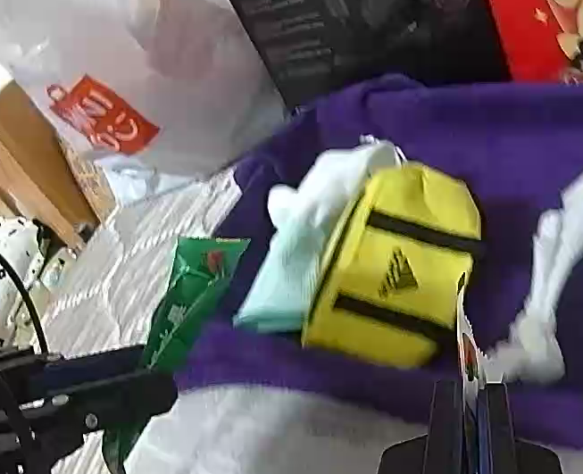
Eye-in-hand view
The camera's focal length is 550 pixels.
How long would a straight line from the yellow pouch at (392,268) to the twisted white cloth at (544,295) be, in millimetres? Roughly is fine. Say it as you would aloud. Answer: eighty millimetres
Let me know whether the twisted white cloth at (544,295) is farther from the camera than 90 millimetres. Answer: yes
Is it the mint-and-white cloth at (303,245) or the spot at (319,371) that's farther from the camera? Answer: the mint-and-white cloth at (303,245)
